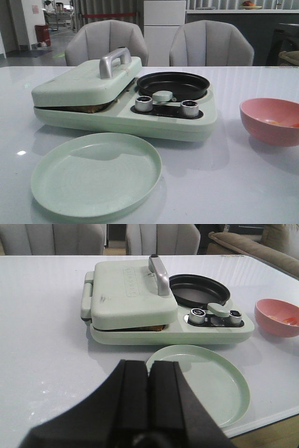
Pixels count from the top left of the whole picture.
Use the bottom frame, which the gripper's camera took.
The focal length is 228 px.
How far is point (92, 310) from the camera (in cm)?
41.3
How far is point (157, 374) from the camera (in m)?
0.101
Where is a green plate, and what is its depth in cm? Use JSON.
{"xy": [210, 382], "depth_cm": 41.7}
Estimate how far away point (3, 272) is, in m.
0.695
